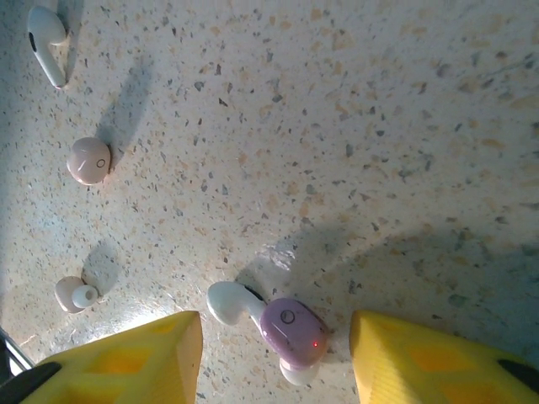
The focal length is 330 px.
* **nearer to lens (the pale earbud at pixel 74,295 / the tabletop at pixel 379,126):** the tabletop
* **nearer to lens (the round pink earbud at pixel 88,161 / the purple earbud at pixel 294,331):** the purple earbud
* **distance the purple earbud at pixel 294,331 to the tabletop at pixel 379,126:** 6.2cm
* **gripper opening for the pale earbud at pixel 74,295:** 1.9cm
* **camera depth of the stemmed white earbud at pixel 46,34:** 14.2cm
